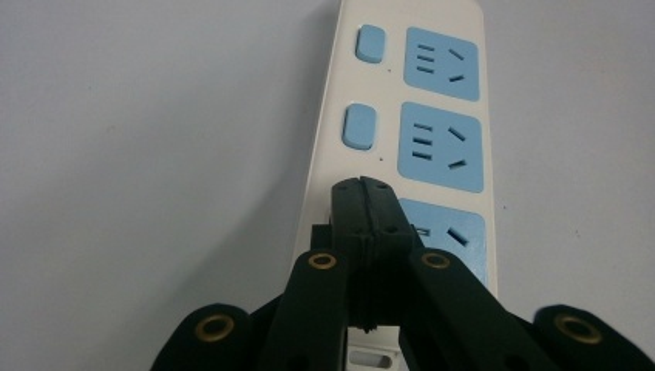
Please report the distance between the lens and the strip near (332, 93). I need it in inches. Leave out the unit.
5.1
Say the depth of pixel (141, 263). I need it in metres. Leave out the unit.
0.123
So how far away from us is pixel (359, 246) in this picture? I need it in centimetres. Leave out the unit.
7.7
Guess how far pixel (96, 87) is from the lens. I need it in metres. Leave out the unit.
0.145
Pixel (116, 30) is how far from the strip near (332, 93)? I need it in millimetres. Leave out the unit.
111
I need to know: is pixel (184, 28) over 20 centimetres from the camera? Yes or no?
No.
